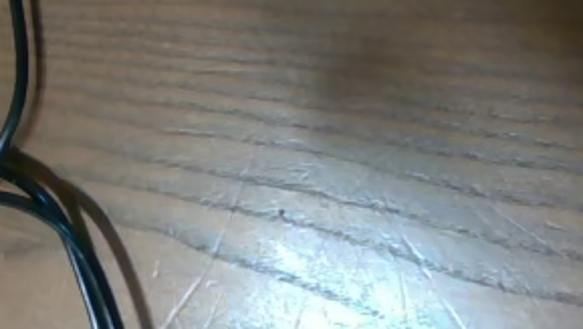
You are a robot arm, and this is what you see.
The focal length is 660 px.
> Please identify which of pixel (350, 17) and pixel (101, 85) is nearest the camera. Tell me briefly.
It's pixel (350, 17).
> How much distance separates the camera from pixel (551, 33)? Measure in centimetres. Round it. Tell me briefly.
About 14cm from the camera.
> Quick check: how far is pixel (551, 33) from pixel (150, 140)? Measure in centimetres. Round it. Tell me briefly.
Roughly 10cm in a straight line.
> Along the viewing direction, how far away is pixel (150, 140)? Measure in centimetres. Round it. Tell me briefly.
17cm or so.
> How far from the camera would you say pixel (220, 206) is? Measure in centimetres. Round it. Tell me briefly.
Its depth is about 17cm.
> Pixel (85, 182) — depth? Measure in centimetres. Round it. Tell me briefly.
I'd say 18cm.
> Guess how far pixel (245, 110) is from the lens. Measure in centimetres. Round it. Tell me briefly.
It's roughly 16cm from the lens.
